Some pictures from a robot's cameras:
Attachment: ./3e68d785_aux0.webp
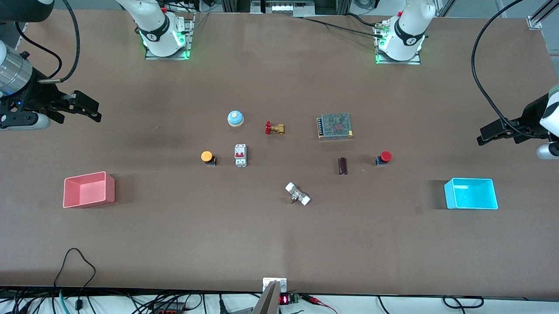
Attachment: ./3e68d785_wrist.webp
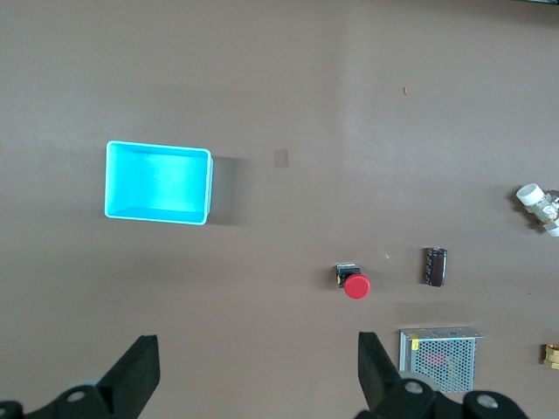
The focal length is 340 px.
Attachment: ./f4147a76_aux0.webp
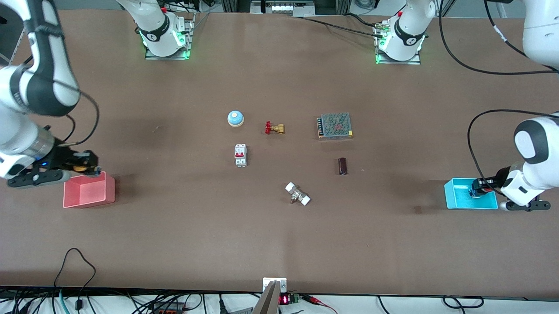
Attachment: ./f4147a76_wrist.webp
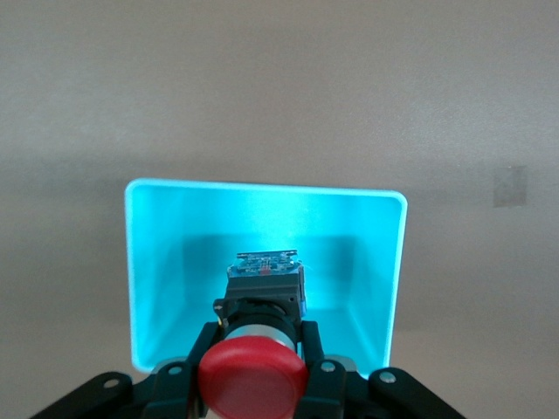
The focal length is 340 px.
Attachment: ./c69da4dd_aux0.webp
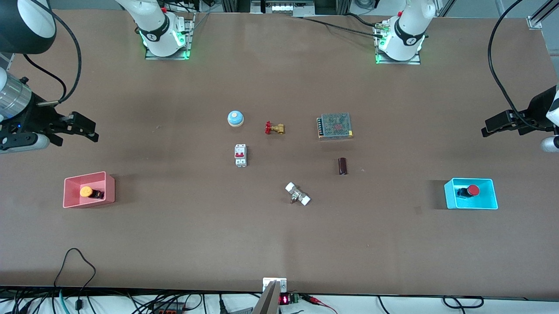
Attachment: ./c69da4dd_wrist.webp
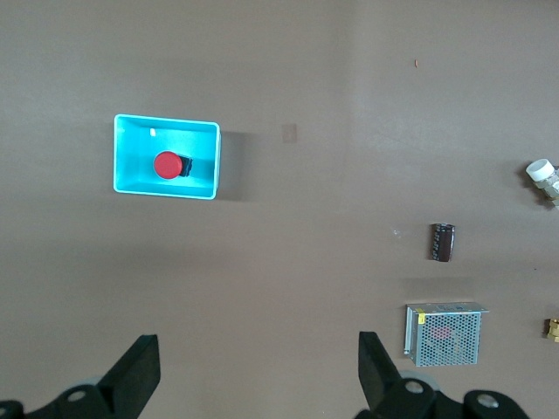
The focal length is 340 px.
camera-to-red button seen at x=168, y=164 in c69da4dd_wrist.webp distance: 18.4 inches
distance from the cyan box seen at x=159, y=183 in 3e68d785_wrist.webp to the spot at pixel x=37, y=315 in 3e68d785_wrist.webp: 12.0 inches
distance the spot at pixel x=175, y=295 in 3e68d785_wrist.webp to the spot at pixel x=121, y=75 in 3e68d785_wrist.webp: 14.4 inches
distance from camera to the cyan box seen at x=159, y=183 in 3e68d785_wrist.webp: 21.6 inches
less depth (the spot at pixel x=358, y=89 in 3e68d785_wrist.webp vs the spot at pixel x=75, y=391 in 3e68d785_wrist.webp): the spot at pixel x=75, y=391 in 3e68d785_wrist.webp
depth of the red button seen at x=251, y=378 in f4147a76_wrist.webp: 4.3 inches
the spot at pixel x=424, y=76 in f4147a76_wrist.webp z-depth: 8.9 inches
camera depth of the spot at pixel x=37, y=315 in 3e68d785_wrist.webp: 22.1 inches
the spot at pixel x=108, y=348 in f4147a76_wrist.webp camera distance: 10.3 inches
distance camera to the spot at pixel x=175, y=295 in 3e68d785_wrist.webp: 22.4 inches
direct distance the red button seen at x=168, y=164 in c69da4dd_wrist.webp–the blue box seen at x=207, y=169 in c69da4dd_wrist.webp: 3.5 inches
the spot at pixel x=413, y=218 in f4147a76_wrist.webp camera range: 9.6 inches
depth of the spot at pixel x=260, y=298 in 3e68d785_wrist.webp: 22.7 inches
